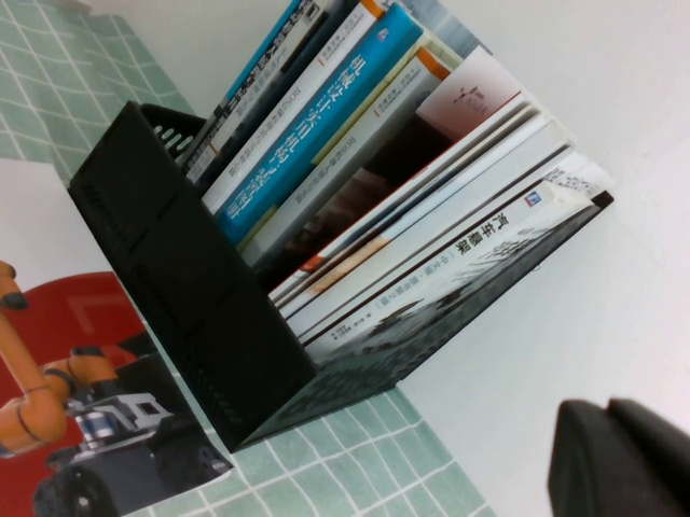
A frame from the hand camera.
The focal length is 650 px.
### From this vantage point, how far off is point column 678, row 415? Roughly is fine.
51 cm.

### Which is at less depth: point column 356, row 54 or point column 485, row 488?
Point column 356, row 54.

### What's the z-distance of point column 96, row 375 from the camera? Roughly is fine.
43 cm.

### What distance separates point column 495, row 89 from the camera? Roughly is fine.
43 cm.

